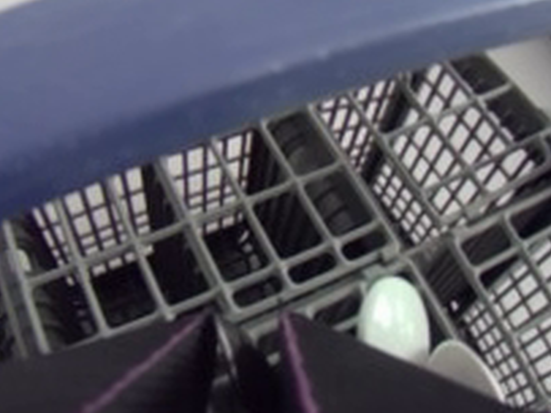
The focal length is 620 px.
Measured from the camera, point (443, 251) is 0.151 meters away.
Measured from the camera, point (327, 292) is 0.141 meters away.
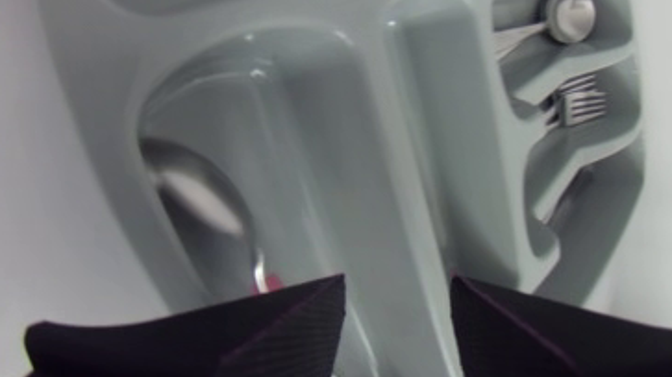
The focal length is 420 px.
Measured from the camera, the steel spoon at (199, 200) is 0.105 meters away.
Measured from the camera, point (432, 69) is 0.142 meters away.
